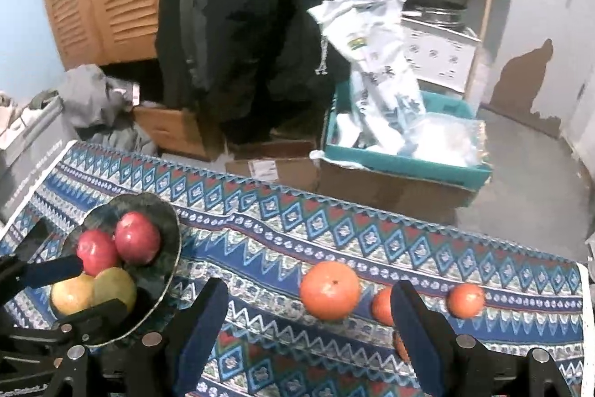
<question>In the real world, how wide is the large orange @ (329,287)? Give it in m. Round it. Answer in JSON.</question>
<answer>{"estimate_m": 0.06}</answer>
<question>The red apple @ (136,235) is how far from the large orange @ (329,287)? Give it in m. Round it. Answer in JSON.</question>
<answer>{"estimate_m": 0.26}</answer>
